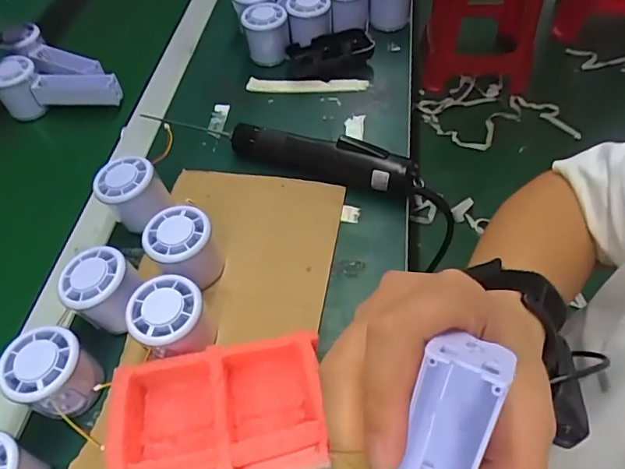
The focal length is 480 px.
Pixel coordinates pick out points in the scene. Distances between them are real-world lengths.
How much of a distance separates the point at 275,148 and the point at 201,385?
247 mm

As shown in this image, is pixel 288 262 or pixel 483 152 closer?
pixel 288 262

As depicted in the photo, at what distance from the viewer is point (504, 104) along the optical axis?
5.411ft

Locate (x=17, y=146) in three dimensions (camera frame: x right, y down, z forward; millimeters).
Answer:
(-377, -112, 618)

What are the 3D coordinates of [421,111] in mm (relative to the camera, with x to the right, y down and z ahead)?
(344, -388, 1531)

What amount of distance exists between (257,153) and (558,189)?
28.8 cm

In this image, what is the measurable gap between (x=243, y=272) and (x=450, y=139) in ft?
3.992

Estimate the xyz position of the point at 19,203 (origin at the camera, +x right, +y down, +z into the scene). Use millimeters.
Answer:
(-408, -43, 675)

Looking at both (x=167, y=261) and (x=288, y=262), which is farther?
(x=288, y=262)

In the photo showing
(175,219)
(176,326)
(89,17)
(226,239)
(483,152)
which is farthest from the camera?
(483,152)

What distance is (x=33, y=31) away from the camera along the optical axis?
0.589 m

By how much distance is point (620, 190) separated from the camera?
31.4cm

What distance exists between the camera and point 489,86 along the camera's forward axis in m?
1.637

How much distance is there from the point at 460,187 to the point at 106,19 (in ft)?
3.480

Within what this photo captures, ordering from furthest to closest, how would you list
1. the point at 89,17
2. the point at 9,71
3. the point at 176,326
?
1. the point at 89,17
2. the point at 9,71
3. the point at 176,326

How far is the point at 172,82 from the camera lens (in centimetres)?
63.2

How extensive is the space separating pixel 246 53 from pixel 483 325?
522mm

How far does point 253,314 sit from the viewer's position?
0.421 metres

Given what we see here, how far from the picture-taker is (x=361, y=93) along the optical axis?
1.887 ft

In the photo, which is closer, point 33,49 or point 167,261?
point 167,261

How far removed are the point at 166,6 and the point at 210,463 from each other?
72.8cm

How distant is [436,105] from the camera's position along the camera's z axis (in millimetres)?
1596

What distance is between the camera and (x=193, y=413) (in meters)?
0.358
